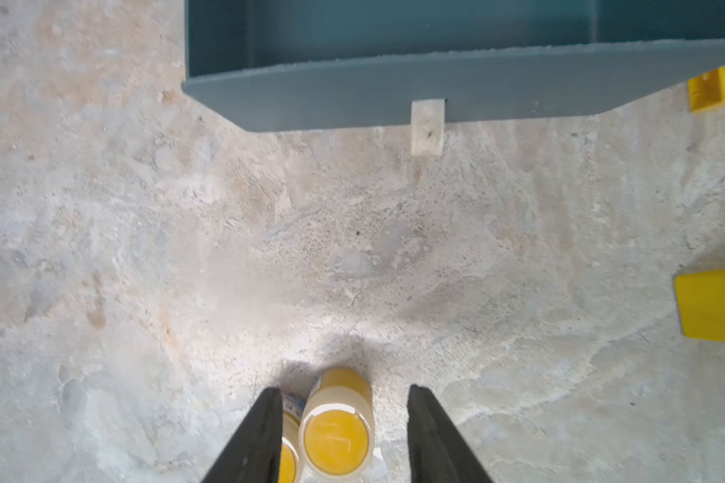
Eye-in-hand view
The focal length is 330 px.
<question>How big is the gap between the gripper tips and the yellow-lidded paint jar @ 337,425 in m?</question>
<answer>0.062</answer>
